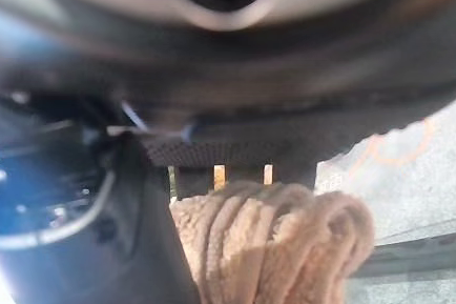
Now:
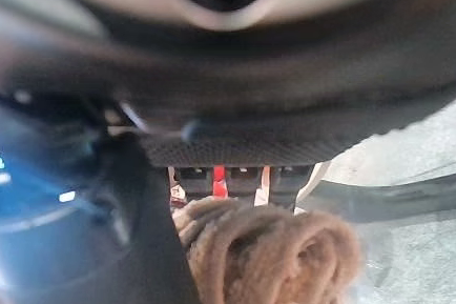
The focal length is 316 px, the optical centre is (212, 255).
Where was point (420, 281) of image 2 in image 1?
out of view
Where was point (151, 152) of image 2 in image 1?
on the gripper
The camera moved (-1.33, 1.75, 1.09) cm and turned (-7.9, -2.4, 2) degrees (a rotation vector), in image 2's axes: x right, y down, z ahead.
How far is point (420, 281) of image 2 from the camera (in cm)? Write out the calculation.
In image 1: out of view, so can't triangulate
Estimated depth ~ 64.9 cm
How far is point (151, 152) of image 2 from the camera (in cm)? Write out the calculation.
In image 1: it moves with the camera, so can't triangulate
Estimated depth ~ 6.6 cm
